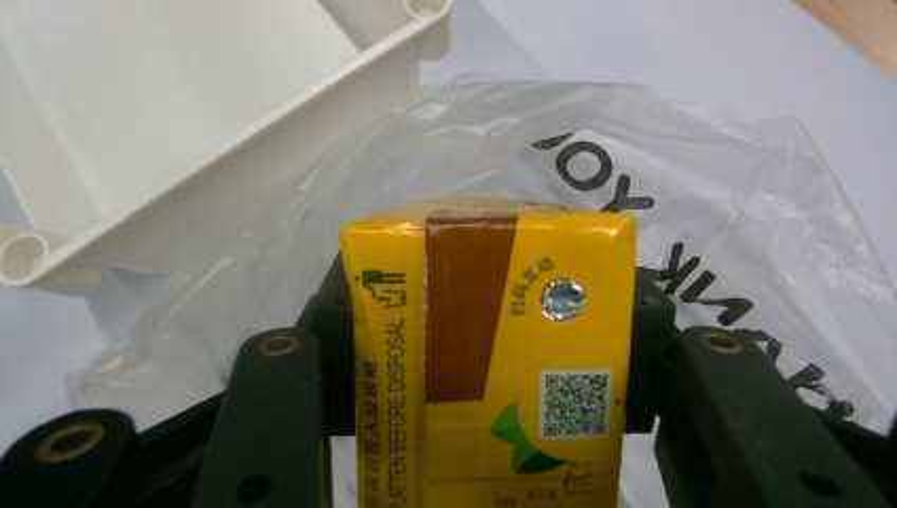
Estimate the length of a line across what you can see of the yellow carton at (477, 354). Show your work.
True span ≈ 4.3 cm
Edge pixels: (356, 354), (627, 354)
Apparent span = 627 − 356 = 271 px
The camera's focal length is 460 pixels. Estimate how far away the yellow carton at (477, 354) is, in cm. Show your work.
Depth = focal length × true span ÷ apparent span = 460 × 4.3 ÷ 271 = 7.3 cm
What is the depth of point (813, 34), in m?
0.26
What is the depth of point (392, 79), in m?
0.20
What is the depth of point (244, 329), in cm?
19.0
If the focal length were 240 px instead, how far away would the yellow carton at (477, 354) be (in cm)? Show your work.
Depth = focal length × true span ÷ apparent span = 240 × 4.3 ÷ 271 = 3.8 cm
